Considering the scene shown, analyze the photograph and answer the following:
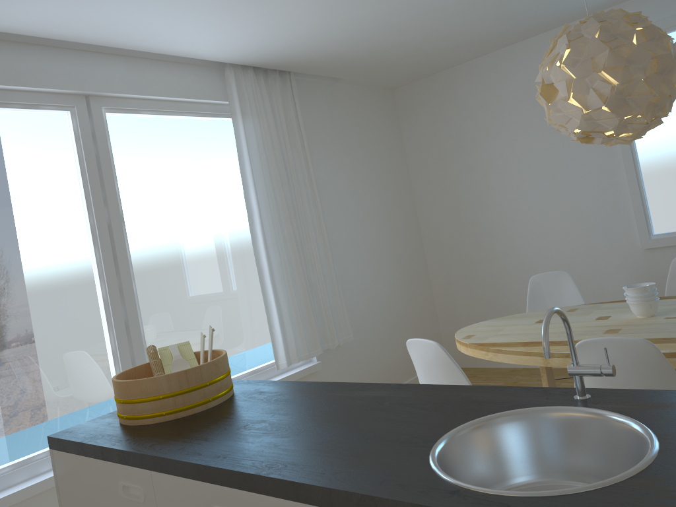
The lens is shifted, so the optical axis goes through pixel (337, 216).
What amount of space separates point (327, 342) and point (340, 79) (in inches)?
86.7

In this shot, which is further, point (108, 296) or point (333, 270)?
point (333, 270)

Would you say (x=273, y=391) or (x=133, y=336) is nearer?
(x=273, y=391)

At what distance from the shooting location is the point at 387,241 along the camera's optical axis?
5.14 m

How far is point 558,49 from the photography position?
2.73 meters

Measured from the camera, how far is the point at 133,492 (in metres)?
1.57

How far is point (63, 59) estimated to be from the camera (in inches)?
126

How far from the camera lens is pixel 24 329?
2.90 m

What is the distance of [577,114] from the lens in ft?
8.72

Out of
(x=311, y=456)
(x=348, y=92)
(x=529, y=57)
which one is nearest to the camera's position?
(x=311, y=456)

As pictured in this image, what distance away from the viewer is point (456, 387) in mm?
1552

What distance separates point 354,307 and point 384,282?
47 cm

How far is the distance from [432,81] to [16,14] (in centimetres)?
354

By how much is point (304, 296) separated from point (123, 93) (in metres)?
1.77

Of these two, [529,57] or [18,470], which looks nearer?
[18,470]

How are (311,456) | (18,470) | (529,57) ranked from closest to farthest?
(311,456) → (18,470) → (529,57)

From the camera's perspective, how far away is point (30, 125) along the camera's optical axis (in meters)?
3.09

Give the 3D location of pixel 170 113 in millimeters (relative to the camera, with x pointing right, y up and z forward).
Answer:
(-1075, 664, 3754)

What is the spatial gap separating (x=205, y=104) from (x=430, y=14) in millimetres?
1598

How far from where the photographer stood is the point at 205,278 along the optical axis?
3763 millimetres

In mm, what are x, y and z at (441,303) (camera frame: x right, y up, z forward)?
(980, -817, 5506)

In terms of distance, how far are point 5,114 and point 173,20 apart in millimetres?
989

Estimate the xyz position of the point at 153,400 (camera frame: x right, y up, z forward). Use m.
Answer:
(-0.56, -0.56, 1.77)
